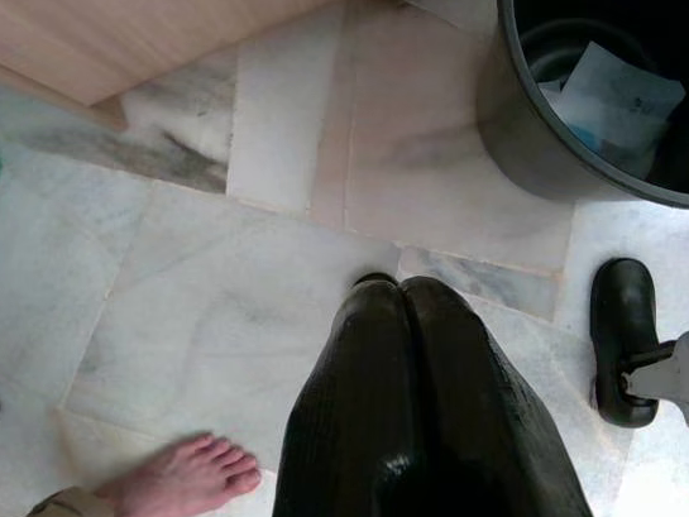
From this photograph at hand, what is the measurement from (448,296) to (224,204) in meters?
0.598

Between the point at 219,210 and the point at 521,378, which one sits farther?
the point at 219,210

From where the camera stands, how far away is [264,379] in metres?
0.641

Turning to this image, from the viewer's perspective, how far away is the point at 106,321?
66.7 cm

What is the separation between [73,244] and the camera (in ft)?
2.209

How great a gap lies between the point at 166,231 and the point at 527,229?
0.447 meters

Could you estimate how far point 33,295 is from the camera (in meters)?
0.678

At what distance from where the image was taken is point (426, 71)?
0.620 metres

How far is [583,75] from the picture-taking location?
577mm

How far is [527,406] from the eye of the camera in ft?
0.206

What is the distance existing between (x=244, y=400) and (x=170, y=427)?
10.3cm

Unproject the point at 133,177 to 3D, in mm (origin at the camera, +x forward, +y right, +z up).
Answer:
(664, -268, 103)

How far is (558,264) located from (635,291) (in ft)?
0.290

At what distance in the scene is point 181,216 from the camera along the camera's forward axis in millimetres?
658

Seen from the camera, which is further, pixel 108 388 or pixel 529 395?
pixel 108 388

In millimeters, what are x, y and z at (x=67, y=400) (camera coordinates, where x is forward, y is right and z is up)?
(670, -355, -182)

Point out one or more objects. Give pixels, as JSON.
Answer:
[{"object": "bin", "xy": [521, 158]}]

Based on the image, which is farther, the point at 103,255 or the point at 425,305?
the point at 103,255
